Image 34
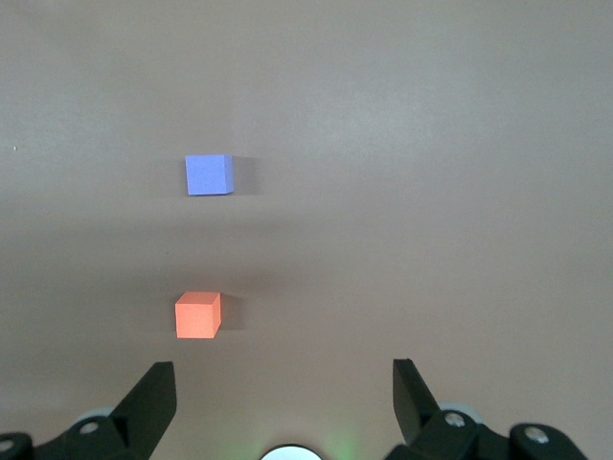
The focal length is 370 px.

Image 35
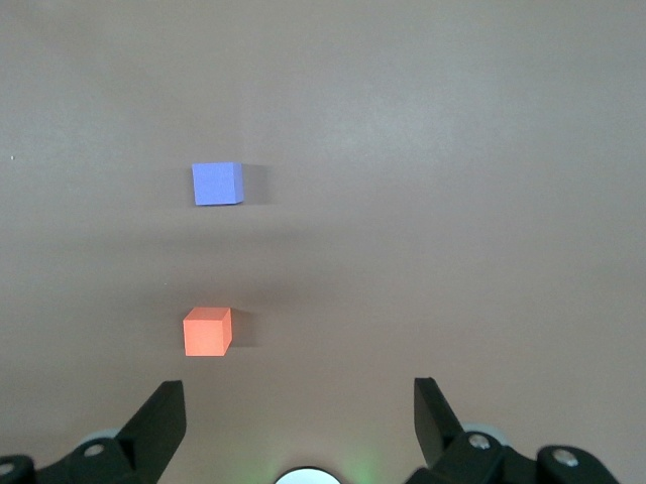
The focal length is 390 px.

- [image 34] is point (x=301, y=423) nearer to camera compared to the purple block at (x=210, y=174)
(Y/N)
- N.
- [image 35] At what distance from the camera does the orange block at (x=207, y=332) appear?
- 61.2 centimeters from the camera.
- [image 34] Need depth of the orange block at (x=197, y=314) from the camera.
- 61.3 centimeters or so.
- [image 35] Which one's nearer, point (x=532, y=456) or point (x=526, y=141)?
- Closer: point (x=526, y=141)
